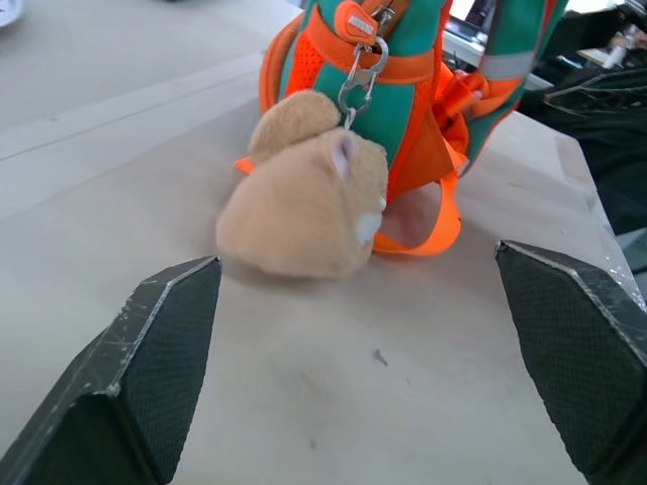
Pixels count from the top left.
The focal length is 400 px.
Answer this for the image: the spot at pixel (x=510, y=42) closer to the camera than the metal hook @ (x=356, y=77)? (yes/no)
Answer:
no
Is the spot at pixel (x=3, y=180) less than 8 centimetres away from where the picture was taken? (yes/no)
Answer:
no
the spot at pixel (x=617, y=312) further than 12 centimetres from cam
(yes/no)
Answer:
no
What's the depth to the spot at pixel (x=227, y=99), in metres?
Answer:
It's roughly 0.351 metres from the lens.
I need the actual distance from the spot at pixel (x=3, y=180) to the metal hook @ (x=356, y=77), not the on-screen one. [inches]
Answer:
It comes to 7.2 inches.
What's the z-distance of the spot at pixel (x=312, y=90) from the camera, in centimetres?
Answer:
Somewhere near 19.2 centimetres.
